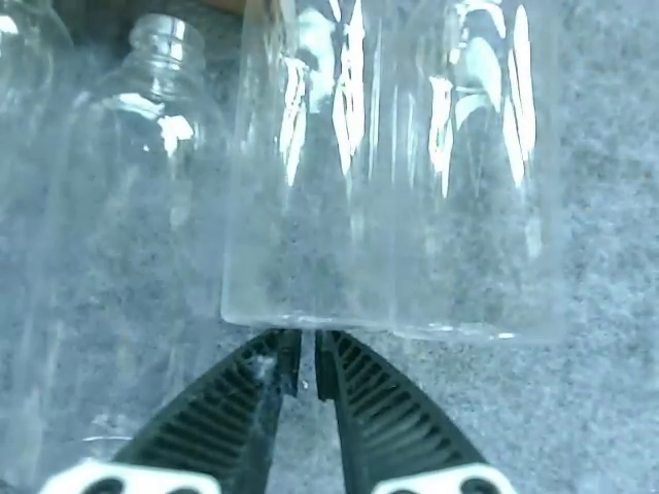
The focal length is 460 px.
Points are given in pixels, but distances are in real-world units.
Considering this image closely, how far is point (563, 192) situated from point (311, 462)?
110mm

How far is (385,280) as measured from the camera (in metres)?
0.14

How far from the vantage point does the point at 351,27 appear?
0.497 ft

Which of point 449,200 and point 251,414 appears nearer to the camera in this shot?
point 251,414

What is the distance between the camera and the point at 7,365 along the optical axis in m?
0.13

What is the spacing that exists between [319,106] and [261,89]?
1.9 centimetres

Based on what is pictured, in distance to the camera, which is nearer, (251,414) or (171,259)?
(251,414)

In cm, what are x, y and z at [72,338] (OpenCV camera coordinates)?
(-7.5, 2.5, 12.9)

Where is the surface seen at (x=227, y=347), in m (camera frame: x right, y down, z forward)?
(-0.032, 0.028, 0.132)

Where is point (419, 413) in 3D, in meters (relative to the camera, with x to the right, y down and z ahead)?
(0.015, 0.032, 0.091)

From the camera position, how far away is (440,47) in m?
0.15

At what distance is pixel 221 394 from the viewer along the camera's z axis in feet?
0.31

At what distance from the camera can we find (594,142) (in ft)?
0.48

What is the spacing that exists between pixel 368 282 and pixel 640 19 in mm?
127

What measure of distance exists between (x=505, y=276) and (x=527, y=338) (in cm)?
1.9

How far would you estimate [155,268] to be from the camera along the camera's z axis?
133 millimetres

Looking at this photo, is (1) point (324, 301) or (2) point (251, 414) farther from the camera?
(1) point (324, 301)

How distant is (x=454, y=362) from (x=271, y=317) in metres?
0.06

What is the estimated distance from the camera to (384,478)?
0.251ft

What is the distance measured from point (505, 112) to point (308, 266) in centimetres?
7.8

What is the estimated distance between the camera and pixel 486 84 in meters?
0.15
